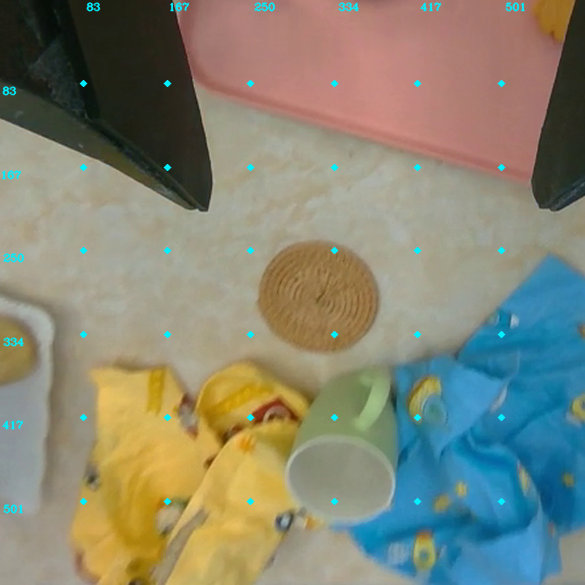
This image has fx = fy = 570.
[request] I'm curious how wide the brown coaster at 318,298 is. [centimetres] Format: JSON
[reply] {"result_cm": 10.1}
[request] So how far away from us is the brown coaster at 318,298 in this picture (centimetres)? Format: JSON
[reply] {"result_cm": 46.7}
